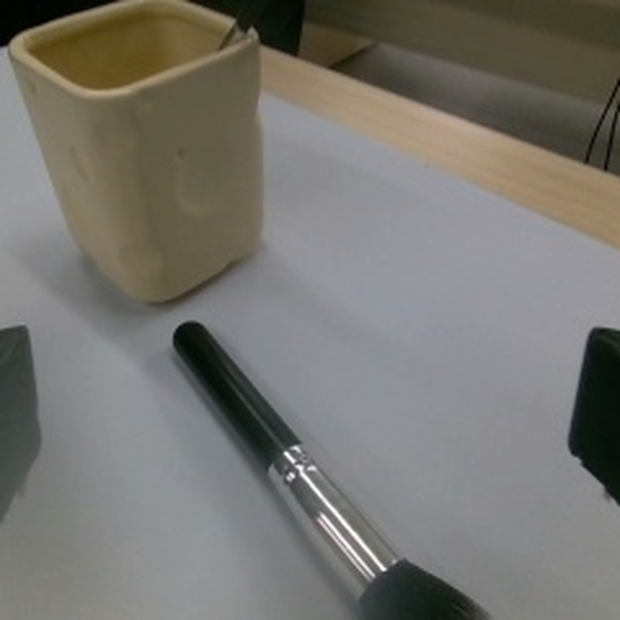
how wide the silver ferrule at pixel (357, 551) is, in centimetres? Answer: Roughly 1.7 cm.
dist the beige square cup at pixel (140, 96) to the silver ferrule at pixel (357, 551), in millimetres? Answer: It's about 164 mm.
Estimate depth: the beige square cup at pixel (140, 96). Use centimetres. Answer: Its depth is about 19.2 cm.
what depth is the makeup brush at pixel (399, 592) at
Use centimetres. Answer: The depth is 15.5 cm.
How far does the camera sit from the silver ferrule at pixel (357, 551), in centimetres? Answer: Its depth is about 16.9 cm.
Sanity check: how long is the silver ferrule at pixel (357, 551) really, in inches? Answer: Probably 1.9 in.
